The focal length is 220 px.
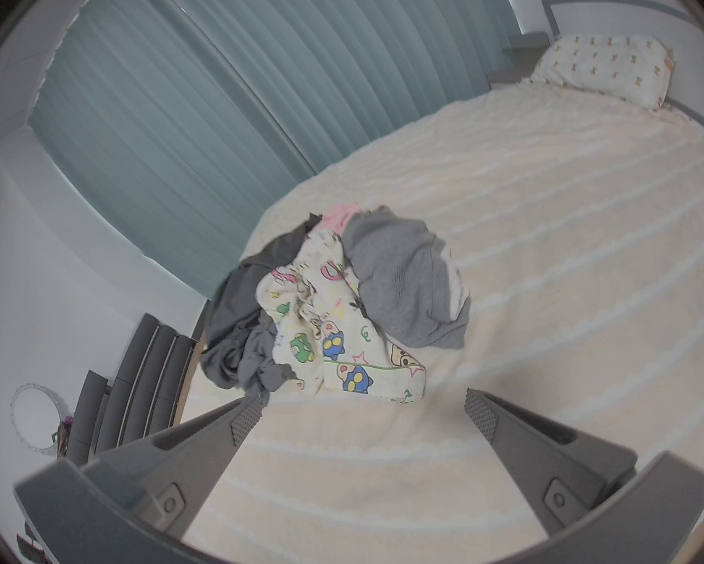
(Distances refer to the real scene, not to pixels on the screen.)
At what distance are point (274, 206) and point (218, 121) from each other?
0.696m

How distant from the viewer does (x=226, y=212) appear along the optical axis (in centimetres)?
148.6

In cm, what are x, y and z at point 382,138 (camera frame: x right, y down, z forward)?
(14.4, -68.9, 92.9)

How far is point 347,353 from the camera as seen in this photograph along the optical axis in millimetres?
288

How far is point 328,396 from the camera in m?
0.282

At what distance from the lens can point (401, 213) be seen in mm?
453

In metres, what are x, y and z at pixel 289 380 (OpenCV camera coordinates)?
(-0.105, 0.164, 0.337)

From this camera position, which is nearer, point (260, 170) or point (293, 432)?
point (293, 432)

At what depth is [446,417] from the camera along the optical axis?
0.630ft

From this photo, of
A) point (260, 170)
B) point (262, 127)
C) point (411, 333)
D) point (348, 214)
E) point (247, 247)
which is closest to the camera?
point (411, 333)

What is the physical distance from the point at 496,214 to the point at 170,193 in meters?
1.958

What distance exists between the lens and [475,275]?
273 millimetres

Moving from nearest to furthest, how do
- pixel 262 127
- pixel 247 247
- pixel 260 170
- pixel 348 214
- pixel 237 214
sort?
pixel 348 214, pixel 247 247, pixel 262 127, pixel 260 170, pixel 237 214

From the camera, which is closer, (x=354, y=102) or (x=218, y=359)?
(x=218, y=359)

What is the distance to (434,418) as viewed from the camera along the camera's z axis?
198 mm

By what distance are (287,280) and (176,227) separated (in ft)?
5.913

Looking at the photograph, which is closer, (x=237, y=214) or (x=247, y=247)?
(x=247, y=247)

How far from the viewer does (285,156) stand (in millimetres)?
1220

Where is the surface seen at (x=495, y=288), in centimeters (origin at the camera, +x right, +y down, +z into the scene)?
(18.4, 0.7, 24.6)

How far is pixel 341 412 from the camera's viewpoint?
0.257 metres

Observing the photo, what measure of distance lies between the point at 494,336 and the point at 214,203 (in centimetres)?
181.3

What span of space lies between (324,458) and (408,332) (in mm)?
195

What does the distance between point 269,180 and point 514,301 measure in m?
1.519
